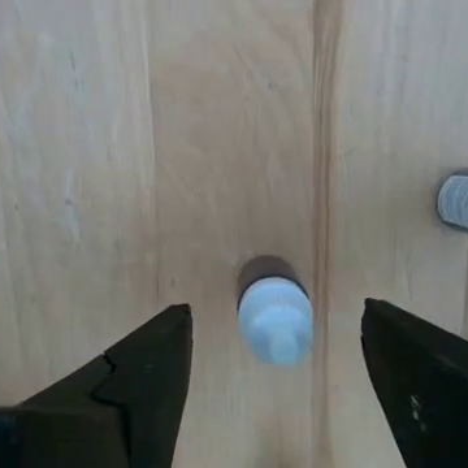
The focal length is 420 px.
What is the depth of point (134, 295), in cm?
12.8
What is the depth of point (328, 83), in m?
0.118
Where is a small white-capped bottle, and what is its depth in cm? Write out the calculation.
Position in the image: (276, 306)
Edges: (238, 311), (311, 311)
Span in pixels = 311 - 238 = 73 px
True span ≈ 1.7 cm
Depth = focal length × true span / span in pixels = 420 × 1.7 / 73 = 9.8 cm
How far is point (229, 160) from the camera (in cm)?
12.2
